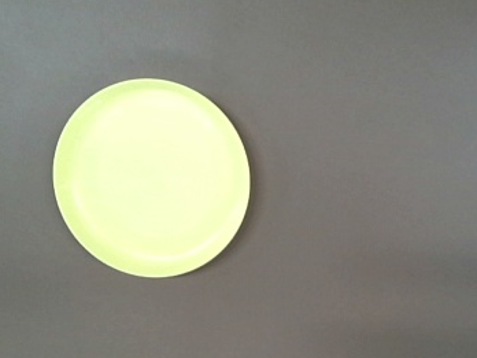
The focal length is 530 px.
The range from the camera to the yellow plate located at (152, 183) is 0.51 meters.
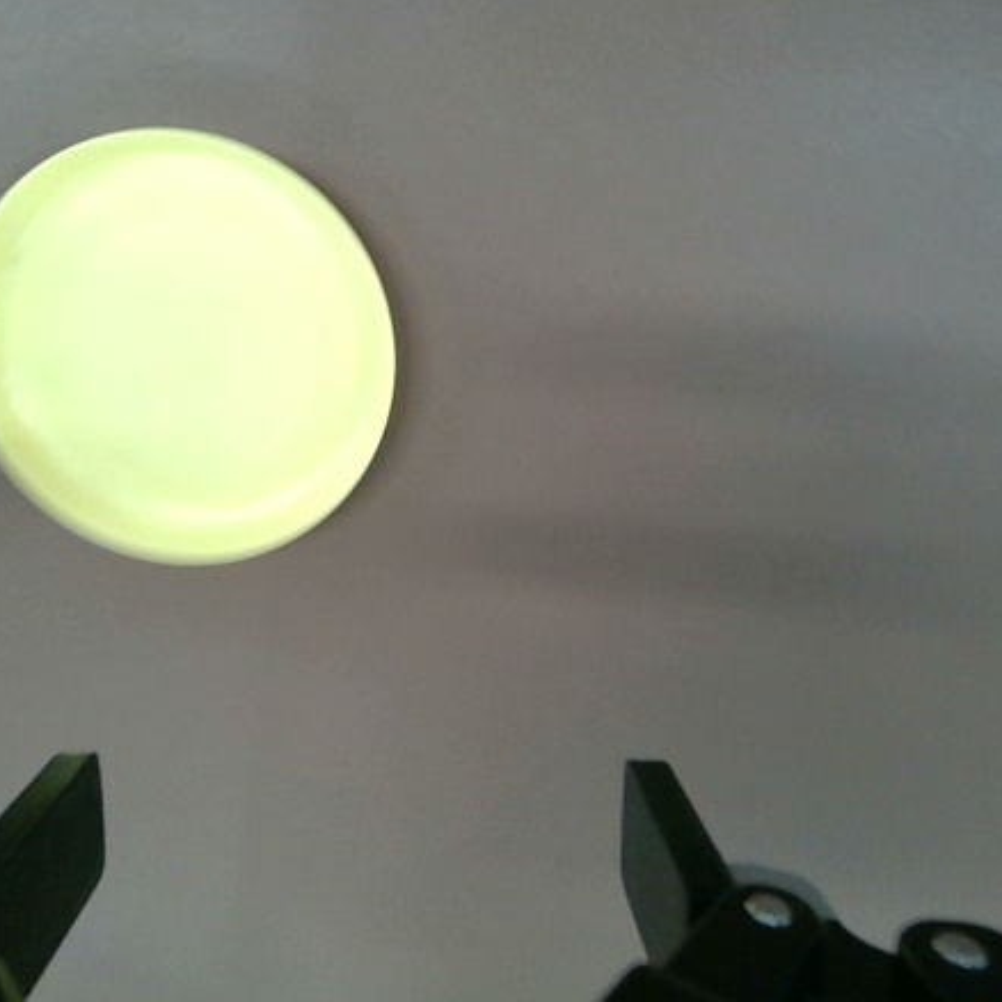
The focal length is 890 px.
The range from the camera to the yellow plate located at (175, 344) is 0.39 meters.
